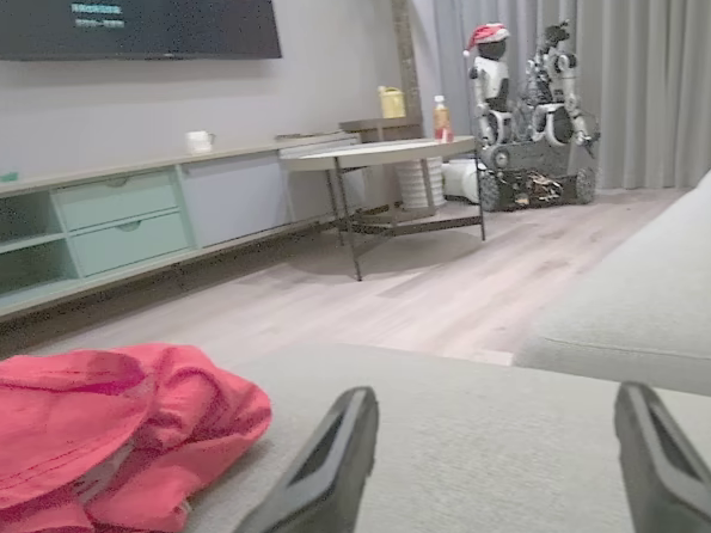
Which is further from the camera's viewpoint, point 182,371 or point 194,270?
point 194,270

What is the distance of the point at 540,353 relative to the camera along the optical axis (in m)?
0.644

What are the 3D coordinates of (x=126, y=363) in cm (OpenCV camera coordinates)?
(-13.0, 5.8, 37.0)

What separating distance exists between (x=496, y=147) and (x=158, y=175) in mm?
1875

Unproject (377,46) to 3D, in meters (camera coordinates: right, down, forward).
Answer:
(0.149, -1.277, 3.723)

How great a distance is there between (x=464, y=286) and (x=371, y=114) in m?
1.947

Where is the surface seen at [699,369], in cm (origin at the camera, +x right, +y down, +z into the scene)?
(33.8, 9.8, 52.3)

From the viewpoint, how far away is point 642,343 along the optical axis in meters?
0.572

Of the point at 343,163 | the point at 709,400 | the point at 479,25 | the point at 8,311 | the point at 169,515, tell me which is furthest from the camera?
the point at 479,25

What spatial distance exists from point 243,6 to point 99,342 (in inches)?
66.44

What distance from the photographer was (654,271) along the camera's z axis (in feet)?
2.331

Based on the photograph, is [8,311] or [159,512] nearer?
[159,512]

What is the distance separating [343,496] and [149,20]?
9.335 ft

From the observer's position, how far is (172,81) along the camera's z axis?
110.20 inches

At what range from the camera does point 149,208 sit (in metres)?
2.341

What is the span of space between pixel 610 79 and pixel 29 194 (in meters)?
2.996

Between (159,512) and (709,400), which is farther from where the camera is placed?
(709,400)

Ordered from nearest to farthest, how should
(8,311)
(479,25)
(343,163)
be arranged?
(8,311), (343,163), (479,25)

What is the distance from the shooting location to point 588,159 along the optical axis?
3.288 metres

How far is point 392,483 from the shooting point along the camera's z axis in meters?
0.342

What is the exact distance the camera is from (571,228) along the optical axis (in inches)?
105.03

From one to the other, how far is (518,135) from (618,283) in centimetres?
306.2

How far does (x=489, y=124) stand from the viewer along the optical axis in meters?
3.691
